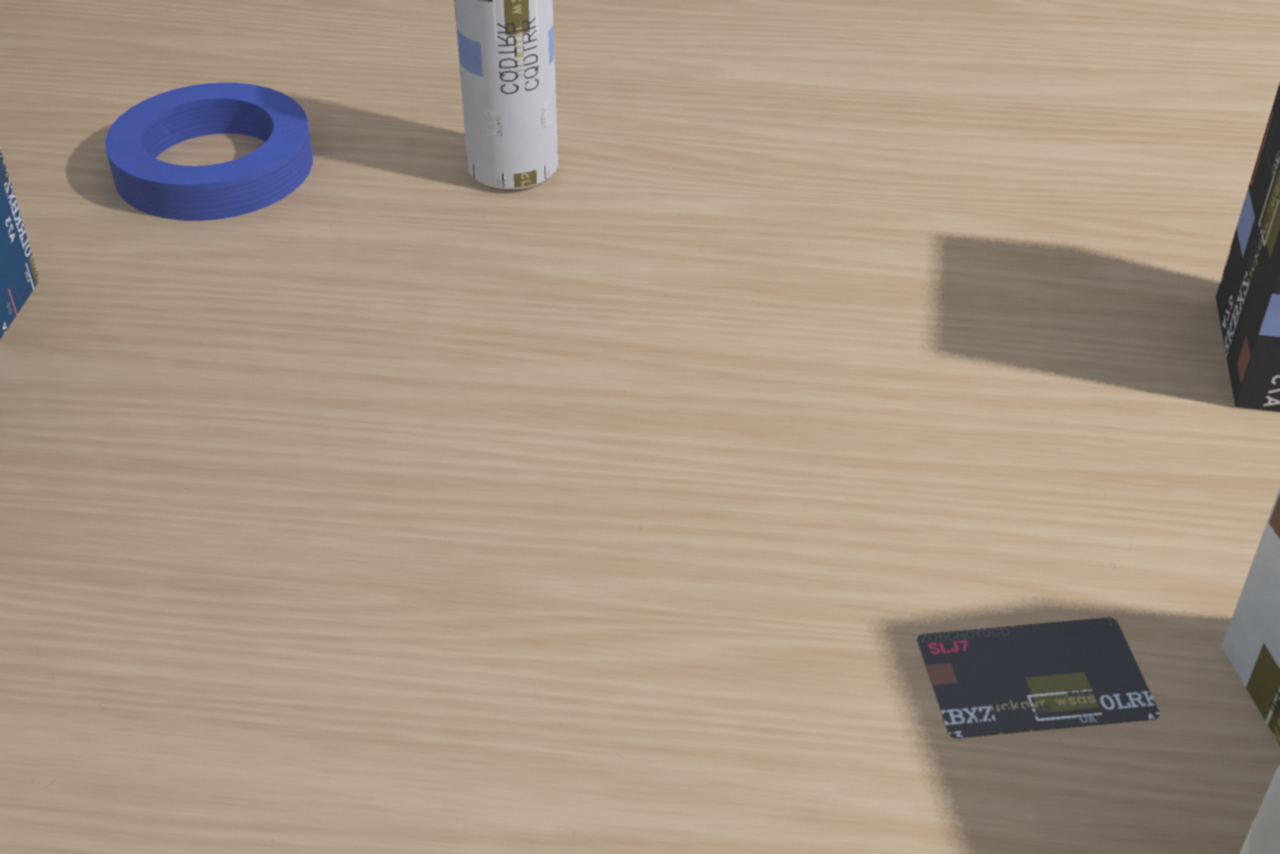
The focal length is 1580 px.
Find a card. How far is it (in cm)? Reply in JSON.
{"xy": [1035, 677], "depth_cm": 64.1}
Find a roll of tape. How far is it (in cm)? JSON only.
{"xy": [214, 182], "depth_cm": 87.7}
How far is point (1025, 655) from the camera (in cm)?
65.0
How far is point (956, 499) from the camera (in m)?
0.72
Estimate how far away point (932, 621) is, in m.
0.67
